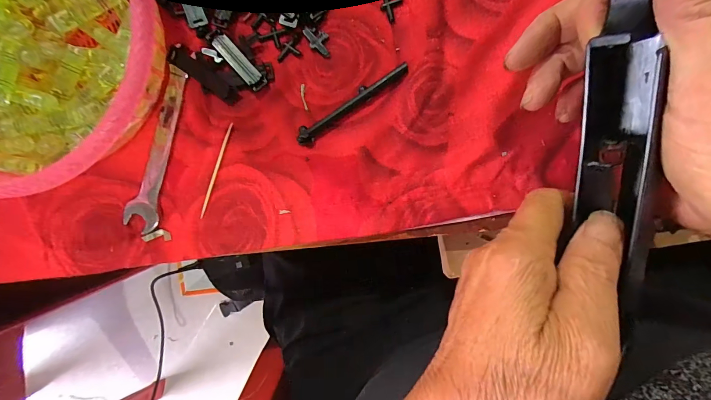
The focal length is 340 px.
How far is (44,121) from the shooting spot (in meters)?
0.191

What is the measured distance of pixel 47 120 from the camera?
0.191 m

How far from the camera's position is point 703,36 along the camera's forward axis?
4.26 inches

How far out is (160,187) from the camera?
22.1 cm

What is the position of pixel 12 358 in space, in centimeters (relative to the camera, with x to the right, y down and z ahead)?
(-44.2, 20.5, 44.3)

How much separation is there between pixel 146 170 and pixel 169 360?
67.8 cm

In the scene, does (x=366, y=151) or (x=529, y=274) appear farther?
(x=366, y=151)

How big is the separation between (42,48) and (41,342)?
86.9 centimetres

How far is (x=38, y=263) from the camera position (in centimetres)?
22.1

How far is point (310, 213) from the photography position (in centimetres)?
21.7

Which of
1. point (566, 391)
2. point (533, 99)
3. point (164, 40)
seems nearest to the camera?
point (566, 391)

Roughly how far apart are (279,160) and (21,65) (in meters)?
0.146

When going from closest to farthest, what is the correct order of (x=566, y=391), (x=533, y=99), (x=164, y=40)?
(x=566, y=391) → (x=533, y=99) → (x=164, y=40)

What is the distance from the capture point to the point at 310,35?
0.215m

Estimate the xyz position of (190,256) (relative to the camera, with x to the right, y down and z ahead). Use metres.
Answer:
(-0.103, 0.035, 0.213)

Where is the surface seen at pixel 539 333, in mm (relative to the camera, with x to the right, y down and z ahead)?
(68, 49, 127)

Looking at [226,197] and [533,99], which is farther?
[226,197]

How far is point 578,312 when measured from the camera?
13.1cm

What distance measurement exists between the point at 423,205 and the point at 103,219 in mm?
205

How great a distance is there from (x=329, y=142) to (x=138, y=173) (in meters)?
0.124

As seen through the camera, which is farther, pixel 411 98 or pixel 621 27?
pixel 411 98

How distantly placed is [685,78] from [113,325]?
3.115 ft

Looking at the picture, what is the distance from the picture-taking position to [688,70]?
113 millimetres
